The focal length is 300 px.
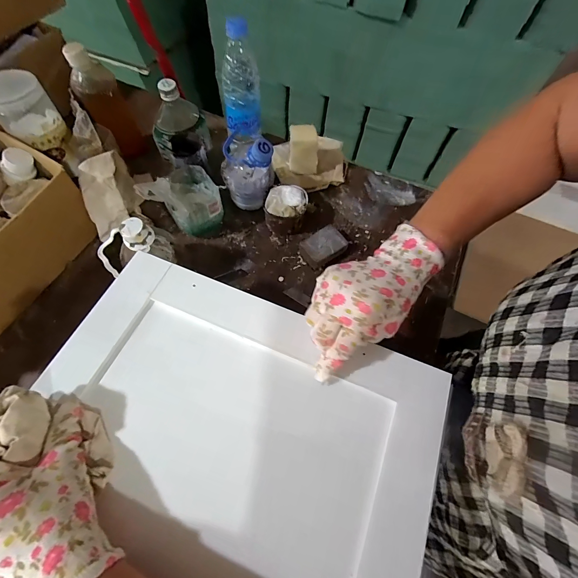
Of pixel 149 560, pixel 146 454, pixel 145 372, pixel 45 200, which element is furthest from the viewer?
pixel 45 200

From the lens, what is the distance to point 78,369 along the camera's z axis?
28.2cm

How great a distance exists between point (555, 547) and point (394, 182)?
54.3 centimetres

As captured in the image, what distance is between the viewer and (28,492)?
204 millimetres

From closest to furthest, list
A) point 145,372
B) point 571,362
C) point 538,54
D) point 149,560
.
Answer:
point 571,362
point 149,560
point 145,372
point 538,54

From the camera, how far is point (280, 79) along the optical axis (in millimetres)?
989

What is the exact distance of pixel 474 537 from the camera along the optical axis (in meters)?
0.306

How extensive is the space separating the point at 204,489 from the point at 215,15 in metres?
1.168

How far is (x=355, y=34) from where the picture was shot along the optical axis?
82.2 centimetres

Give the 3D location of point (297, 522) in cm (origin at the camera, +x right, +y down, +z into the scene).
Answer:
(0.7, 18.7, 24.1)

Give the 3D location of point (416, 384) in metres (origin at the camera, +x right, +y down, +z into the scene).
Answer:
(0.120, 0.090, 0.284)

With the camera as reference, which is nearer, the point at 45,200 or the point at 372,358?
the point at 372,358

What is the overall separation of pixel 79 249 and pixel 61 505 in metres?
0.378

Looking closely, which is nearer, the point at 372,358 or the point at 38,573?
the point at 38,573

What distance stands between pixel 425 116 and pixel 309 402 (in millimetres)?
1025

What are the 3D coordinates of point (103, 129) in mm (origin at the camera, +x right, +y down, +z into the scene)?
(-301, -259, 489)

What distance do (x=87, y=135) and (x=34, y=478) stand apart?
0.489 m

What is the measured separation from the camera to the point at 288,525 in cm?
23.9

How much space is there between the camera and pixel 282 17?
0.845 metres

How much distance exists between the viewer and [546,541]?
0.167 m

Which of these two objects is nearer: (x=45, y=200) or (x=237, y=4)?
(x=45, y=200)

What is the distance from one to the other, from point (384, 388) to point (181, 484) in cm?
19.4

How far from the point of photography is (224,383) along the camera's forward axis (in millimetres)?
286
